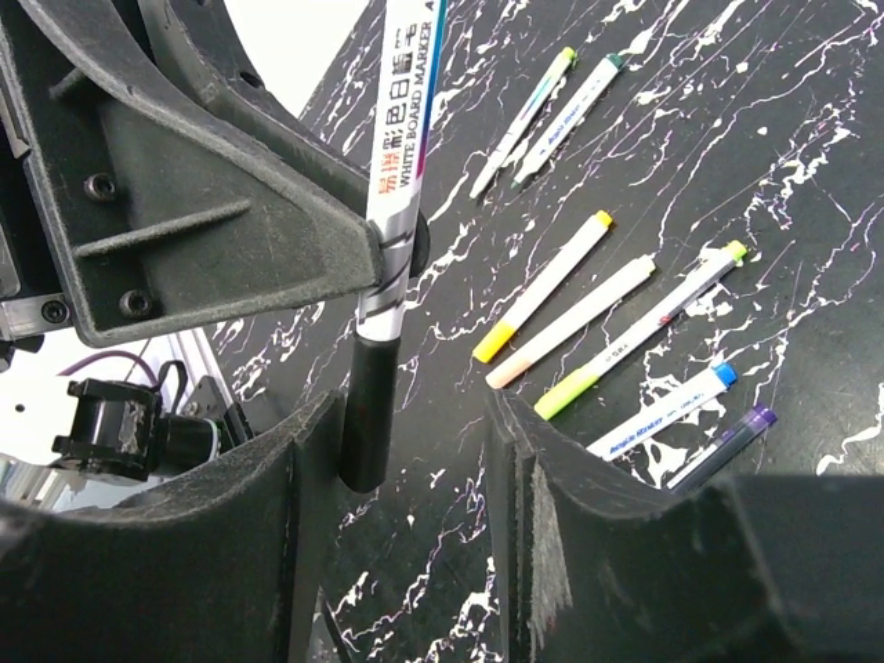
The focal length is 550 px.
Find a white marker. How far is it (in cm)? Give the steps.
Pixel: (637, 272)
Edges: (489, 383), (652, 260)
Span in the image = √((652 − 489)² + (383 − 260)²) = 204 px
True span ≈ 12.2 cm
Depth = focal length × true span ÷ span in the image = 550 × 12.2 ÷ 204 = 32.9 cm
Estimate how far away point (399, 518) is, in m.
0.374
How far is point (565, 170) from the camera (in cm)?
37.5
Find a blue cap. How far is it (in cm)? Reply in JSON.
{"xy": [725, 373], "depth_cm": 26.0}
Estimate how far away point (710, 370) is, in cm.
26.2
